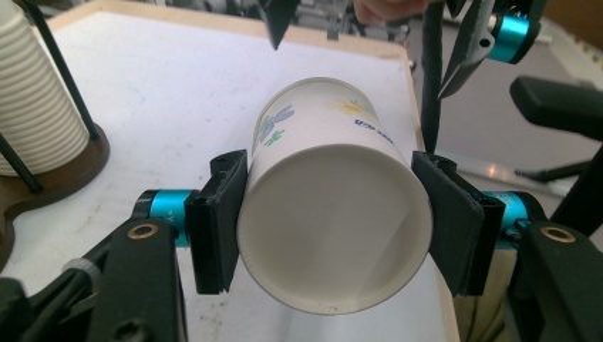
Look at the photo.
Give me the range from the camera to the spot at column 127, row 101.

The spot at column 127, row 101 sits about 335 millimetres away.

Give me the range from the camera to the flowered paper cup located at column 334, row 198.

The flowered paper cup located at column 334, row 198 sits about 76 millimetres away.

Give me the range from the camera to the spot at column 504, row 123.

The spot at column 504, row 123 sits about 1403 millimetres away.

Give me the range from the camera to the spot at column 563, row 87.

The spot at column 563, row 87 sits about 325 millimetres away.

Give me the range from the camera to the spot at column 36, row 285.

The spot at column 36, row 285 sits about 194 millimetres away.

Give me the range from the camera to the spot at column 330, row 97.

The spot at column 330, row 97 sits about 108 millimetres away.

